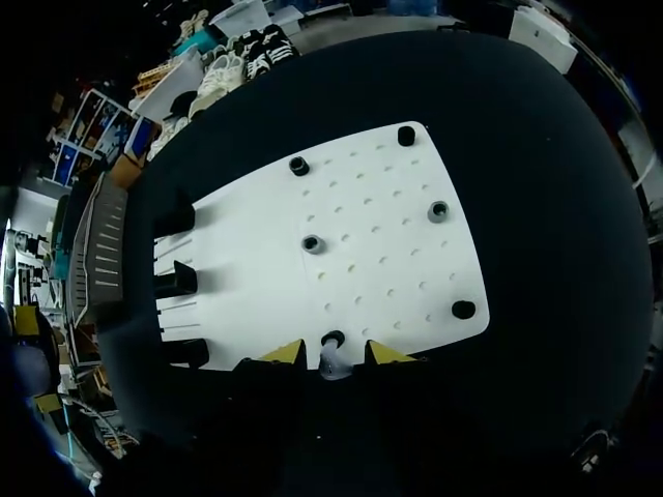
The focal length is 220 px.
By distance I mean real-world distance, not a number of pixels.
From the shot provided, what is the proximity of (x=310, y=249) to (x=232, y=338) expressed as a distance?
96 millimetres

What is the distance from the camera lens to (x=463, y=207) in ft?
0.421

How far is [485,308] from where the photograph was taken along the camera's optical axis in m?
0.111

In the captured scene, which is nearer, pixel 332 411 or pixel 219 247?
pixel 332 411

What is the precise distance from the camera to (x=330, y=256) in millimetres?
139

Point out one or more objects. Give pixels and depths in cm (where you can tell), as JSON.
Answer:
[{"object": "small loose earbud", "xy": [332, 362]}, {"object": "black socket", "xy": [332, 335], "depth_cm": 12.4}]

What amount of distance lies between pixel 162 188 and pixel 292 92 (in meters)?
0.214

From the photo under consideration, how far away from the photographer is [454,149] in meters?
0.134

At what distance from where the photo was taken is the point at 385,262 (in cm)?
13.0

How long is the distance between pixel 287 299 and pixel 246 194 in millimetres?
93

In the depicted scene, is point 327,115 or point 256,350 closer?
point 256,350

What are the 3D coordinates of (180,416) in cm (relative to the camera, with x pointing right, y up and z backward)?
(-19.6, -19.8, -16.8)

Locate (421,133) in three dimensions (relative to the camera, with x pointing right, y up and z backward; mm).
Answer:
(63, 95, -135)

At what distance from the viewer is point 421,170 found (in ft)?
0.432

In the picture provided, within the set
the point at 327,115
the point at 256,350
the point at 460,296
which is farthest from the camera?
the point at 327,115

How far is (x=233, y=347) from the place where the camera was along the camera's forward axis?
149mm

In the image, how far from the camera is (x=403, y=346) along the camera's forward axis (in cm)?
12.1

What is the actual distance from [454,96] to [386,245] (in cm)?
16.4
